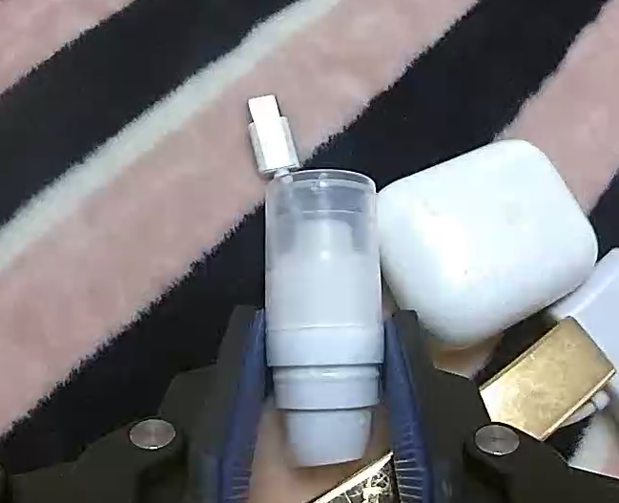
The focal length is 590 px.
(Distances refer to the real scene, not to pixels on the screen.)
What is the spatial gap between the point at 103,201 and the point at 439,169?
0.080 metres

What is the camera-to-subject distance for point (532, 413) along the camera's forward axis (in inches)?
4.42

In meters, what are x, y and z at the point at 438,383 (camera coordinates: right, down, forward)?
(0.022, 0.023, 0.099)

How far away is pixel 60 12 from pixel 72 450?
0.119 meters

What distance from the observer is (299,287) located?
11.3 centimetres

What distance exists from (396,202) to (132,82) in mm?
76

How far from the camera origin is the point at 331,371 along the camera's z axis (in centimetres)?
11.1

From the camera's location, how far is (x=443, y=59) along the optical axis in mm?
161

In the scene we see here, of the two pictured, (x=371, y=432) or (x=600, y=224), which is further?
(x=600, y=224)

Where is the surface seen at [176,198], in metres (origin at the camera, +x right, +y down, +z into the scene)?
(-0.032, -0.012, 0.137)

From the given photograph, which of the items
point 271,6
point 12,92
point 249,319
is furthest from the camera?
point 271,6

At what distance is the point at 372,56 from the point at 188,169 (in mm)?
61

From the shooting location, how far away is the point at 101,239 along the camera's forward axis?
5.18 inches

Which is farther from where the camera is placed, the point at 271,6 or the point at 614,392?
the point at 271,6

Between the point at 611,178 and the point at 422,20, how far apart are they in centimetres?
7.4

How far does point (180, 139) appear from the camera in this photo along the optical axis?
0.143 meters

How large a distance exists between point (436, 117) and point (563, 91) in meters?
0.046

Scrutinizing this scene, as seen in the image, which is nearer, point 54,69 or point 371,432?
point 371,432

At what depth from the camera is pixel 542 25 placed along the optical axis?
0.172 m

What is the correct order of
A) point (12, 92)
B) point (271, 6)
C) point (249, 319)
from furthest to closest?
point (271, 6) > point (12, 92) > point (249, 319)

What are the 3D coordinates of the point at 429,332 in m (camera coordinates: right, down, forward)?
(0.026, 0.018, 0.125)

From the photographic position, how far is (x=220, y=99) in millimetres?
148

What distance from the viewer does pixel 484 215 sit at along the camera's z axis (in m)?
0.129
